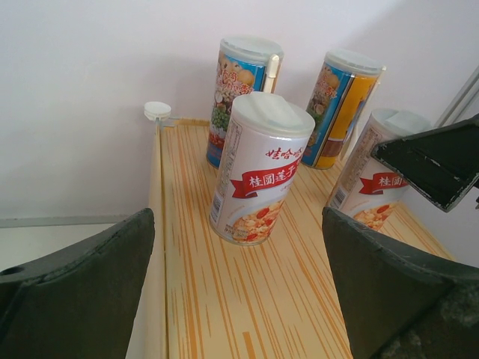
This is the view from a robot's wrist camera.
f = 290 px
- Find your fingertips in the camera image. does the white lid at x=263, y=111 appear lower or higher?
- The white lid at x=263, y=111 is higher in the camera image.
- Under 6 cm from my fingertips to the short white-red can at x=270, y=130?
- no
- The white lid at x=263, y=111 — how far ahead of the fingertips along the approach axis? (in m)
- 0.096 m or so.
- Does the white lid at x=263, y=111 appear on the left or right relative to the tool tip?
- Looks like right.
